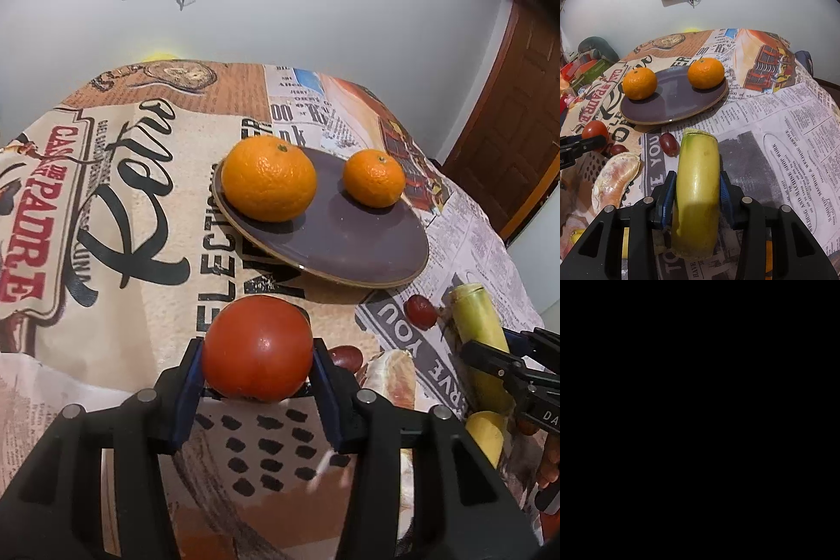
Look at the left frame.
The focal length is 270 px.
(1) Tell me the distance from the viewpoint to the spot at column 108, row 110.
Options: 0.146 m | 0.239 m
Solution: 0.239 m
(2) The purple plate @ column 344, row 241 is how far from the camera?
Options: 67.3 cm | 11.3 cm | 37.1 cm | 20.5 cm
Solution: 20.5 cm
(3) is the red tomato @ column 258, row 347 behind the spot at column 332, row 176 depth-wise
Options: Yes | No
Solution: No
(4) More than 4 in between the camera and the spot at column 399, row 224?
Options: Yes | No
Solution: Yes
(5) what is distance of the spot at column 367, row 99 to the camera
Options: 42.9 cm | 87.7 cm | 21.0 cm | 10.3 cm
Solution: 42.9 cm
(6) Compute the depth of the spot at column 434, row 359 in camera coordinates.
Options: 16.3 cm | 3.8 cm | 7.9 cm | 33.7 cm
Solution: 16.3 cm
